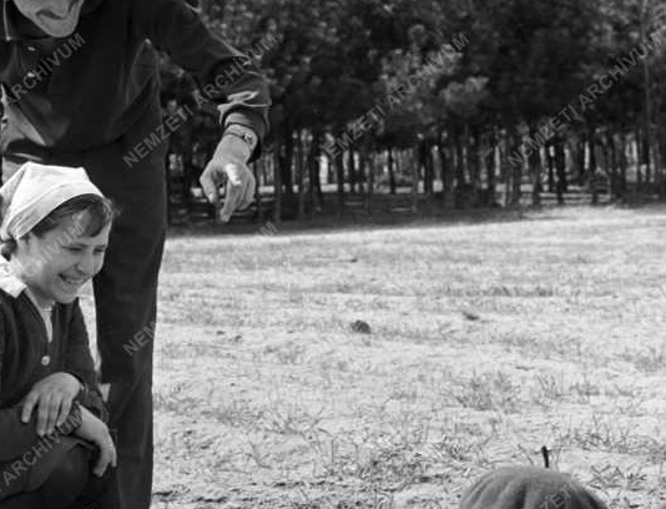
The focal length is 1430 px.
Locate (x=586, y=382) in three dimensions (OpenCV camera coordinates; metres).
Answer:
(1.53, 0.77, 8.58)

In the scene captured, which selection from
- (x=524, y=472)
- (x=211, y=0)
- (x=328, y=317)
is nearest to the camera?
(x=524, y=472)

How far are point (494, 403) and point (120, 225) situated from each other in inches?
140

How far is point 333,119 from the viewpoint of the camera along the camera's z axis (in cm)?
3652

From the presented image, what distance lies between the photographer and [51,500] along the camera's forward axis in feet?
14.5

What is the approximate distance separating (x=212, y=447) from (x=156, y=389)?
70.7 inches

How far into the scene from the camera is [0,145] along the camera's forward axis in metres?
4.96

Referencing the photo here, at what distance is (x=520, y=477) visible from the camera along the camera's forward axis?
8.77 ft

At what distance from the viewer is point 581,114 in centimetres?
4233

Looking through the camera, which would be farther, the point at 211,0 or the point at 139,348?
the point at 211,0

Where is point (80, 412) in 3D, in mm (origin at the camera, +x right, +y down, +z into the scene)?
(-774, 484, 4397)

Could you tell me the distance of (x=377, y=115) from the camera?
119 ft

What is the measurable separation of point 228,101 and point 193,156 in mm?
30733

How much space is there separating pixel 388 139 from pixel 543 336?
2892 centimetres

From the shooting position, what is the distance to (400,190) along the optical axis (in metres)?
55.2

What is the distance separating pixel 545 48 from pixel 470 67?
2.32m

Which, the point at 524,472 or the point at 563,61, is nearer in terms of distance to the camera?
the point at 524,472

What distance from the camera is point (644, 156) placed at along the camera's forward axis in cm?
4416

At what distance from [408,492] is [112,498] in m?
1.59

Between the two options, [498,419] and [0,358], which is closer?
[0,358]

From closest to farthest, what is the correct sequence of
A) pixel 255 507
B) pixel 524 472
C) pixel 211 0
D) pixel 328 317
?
pixel 524 472, pixel 255 507, pixel 328 317, pixel 211 0

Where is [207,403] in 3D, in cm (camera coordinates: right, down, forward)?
(-72, 85, 820)

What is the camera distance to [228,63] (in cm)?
472
